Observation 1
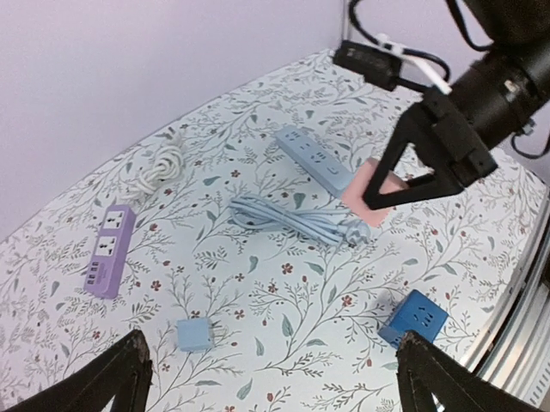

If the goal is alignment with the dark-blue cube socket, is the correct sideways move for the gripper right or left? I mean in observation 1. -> right
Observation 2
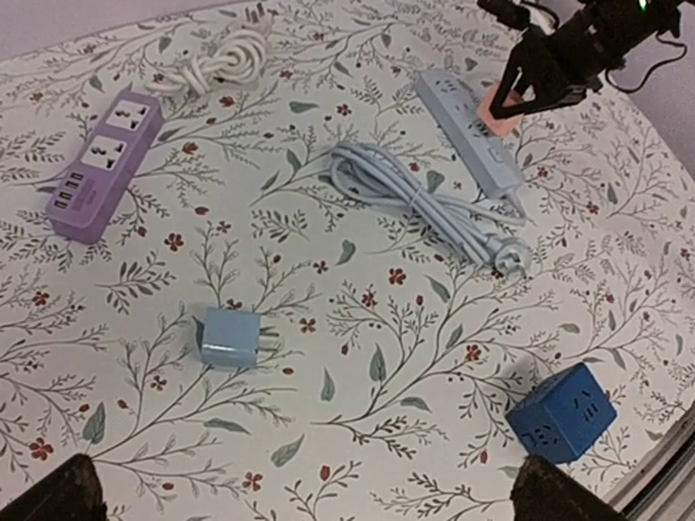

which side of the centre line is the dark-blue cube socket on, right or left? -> right
